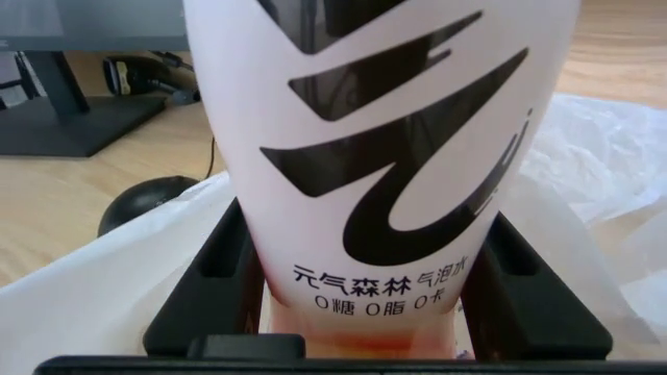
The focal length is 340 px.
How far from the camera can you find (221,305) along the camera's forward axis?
71mm

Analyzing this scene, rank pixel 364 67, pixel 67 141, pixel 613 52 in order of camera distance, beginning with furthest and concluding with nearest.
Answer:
pixel 67 141
pixel 613 52
pixel 364 67

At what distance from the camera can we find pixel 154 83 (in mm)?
538

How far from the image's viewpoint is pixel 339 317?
3.14 inches

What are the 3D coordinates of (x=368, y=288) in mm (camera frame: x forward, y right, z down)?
(72, 8, 22)

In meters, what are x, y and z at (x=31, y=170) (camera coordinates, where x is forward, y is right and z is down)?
(0.354, -0.316, -0.017)

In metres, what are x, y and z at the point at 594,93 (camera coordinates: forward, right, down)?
(0.324, 0.253, -0.090)

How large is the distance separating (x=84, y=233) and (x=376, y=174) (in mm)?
294

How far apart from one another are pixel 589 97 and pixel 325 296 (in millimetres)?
374

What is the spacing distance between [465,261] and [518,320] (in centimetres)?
1.5

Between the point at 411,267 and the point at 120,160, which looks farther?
the point at 120,160

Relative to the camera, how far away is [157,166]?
1.177 ft

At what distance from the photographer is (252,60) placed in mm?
48

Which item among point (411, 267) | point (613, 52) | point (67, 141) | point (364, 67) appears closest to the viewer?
point (364, 67)

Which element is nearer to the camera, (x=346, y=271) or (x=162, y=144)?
(x=346, y=271)

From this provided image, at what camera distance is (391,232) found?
6.3cm

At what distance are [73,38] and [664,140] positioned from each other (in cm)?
59.3

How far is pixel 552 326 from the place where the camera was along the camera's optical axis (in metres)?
0.066

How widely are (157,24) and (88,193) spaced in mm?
179

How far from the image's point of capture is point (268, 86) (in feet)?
0.164

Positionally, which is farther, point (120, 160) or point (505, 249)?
point (120, 160)

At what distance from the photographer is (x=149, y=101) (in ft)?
1.606

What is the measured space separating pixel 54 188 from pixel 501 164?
0.398 m
